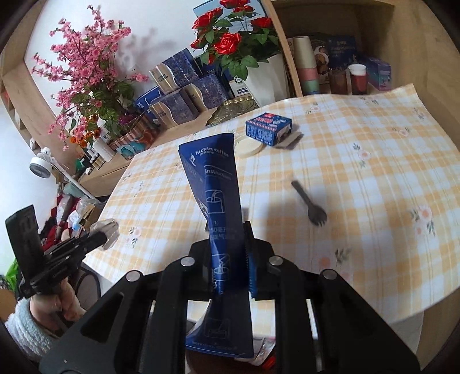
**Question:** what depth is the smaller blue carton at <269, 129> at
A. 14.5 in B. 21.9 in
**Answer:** A

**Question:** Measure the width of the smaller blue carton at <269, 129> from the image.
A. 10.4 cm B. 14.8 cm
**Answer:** A

